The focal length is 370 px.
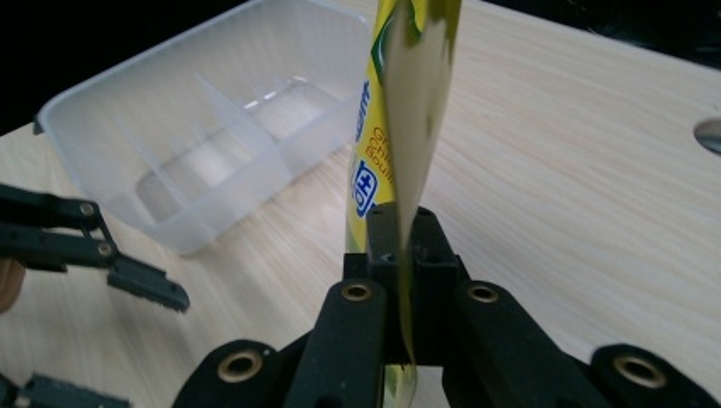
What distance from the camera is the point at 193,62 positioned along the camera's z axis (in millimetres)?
335

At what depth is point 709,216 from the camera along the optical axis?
0.244 meters

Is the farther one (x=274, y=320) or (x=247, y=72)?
(x=247, y=72)

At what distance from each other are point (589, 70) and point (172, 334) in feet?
1.394

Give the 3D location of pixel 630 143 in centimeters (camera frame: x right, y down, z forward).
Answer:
(21.6, -4.9, 29.2)

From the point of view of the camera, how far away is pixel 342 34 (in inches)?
12.78

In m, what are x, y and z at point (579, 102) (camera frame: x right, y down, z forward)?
(0.197, -0.092, 0.329)

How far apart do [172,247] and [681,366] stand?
31.9cm

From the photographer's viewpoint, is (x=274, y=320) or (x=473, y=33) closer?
(x=274, y=320)

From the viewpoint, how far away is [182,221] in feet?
0.821

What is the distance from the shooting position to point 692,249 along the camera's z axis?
232mm

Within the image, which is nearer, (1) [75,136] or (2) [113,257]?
(2) [113,257]

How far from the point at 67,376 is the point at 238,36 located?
1.001 ft

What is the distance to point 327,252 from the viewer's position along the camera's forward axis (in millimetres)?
271

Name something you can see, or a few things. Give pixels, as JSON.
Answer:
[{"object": "clear plastic container", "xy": [199, 128]}, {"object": "yellow drink pouch", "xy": [408, 102]}]

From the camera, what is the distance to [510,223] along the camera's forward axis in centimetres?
26.4

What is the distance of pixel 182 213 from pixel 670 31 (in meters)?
1.599

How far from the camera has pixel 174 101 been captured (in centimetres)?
34.1
